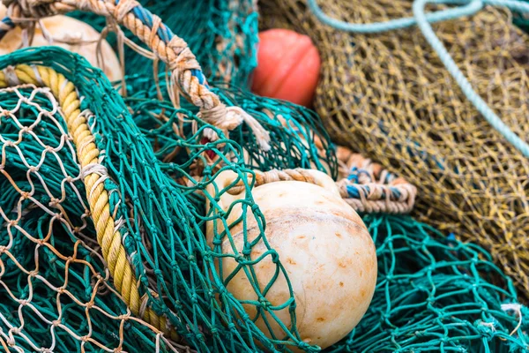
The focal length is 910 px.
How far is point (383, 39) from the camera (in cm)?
167.8
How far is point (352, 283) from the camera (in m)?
1.162
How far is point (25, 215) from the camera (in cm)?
121.8
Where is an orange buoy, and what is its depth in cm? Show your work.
Location: (286, 66)
Edges: (276, 29), (296, 103)
Size in the image = sqrt((296 - 276)^2 + (103 - 29)^2) = 77 px
Actual size ≈ 14.0 cm
Depth = focal length * actual size / size in the image = 910 * 14.0 / 77 = 165.5 cm
